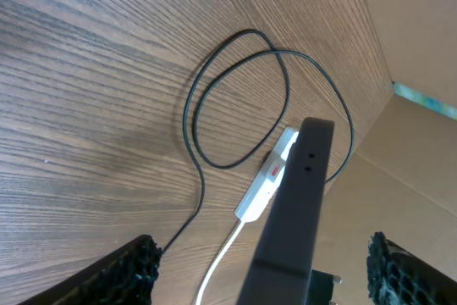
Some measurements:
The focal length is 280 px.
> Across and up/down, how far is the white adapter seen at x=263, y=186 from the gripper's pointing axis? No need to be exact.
1 centimetre left and 22 centimetres down
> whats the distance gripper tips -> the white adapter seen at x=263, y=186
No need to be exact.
43 centimetres
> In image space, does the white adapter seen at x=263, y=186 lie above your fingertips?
yes
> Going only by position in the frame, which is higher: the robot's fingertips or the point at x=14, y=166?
the point at x=14, y=166
